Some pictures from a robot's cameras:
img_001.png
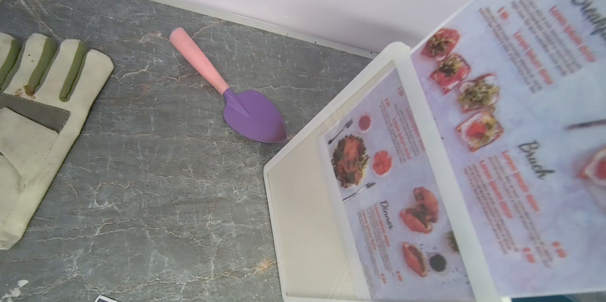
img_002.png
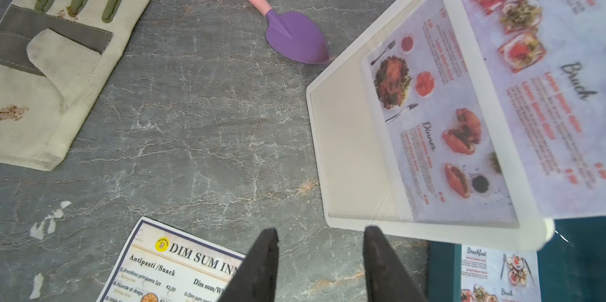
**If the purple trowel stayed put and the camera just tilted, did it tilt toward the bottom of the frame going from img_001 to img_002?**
yes

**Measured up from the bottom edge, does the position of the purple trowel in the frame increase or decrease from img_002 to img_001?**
decrease

